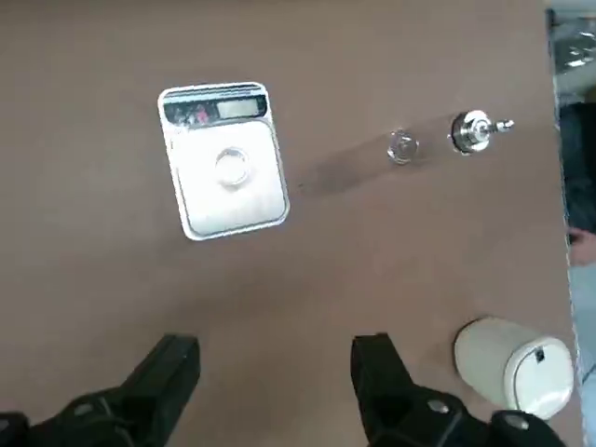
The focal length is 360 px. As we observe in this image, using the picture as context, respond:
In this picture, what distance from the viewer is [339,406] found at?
0.609 m

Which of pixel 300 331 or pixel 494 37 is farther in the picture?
pixel 494 37

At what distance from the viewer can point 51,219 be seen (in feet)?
1.486

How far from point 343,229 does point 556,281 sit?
19.96 inches

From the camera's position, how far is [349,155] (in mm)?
577

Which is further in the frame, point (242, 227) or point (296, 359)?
point (296, 359)

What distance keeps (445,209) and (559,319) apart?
0.387 meters

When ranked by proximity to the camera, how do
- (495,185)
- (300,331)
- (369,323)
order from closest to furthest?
(300,331)
(369,323)
(495,185)

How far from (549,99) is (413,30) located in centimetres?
32.9

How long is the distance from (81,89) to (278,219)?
30.2 centimetres

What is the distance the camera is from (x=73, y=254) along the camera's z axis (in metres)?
0.464

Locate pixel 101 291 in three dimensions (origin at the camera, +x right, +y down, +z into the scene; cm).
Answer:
(-26.6, 8.5, 47.8)

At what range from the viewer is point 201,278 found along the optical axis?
51.9 cm

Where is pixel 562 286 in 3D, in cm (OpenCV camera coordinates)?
(55.4, 12.5, 75.5)

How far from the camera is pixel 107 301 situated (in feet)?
1.579

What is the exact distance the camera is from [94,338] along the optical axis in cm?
48.0

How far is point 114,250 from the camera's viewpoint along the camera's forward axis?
479mm

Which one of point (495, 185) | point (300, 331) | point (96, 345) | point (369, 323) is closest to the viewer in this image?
point (96, 345)

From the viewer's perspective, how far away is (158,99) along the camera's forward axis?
481mm

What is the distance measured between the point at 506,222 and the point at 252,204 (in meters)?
0.500

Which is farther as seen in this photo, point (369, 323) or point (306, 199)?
point (369, 323)

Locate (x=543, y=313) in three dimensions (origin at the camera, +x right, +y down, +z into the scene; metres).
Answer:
(0.505, 0.179, 0.744)

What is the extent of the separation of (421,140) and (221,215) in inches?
12.52
